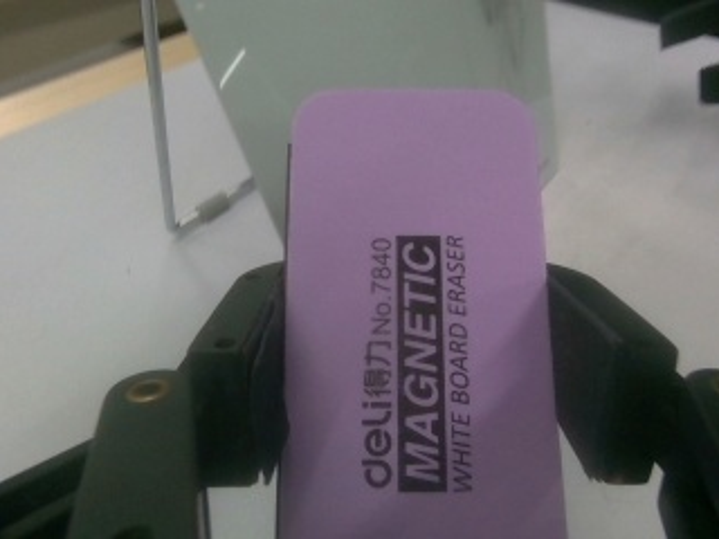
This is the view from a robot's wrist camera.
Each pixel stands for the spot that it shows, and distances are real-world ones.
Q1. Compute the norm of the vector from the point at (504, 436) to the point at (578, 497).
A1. Straight-line distance, the point at (504, 436) to the point at (578, 497): 13.8 cm.

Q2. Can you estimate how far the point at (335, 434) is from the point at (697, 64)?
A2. Taking depth into account, the point at (697, 64) and the point at (335, 434) are 52.0 cm apart.

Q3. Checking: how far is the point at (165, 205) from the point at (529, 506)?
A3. Straight-line distance, the point at (165, 205) to the point at (529, 506): 22.6 cm.

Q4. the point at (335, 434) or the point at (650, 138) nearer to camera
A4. From the camera's viewpoint, the closer of the point at (335, 434) and the point at (650, 138) is the point at (335, 434).

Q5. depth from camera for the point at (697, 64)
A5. The distance between the lens and the point at (697, 64) is 43.6 cm.

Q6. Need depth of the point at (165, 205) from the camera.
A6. The distance between the lens and the point at (165, 205) is 25.0 cm.

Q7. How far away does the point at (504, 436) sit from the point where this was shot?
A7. The z-distance from the camera to the point at (504, 436) is 7.7 cm.

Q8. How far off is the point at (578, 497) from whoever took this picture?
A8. The camera sees the point at (578, 497) at a depth of 18.5 cm.

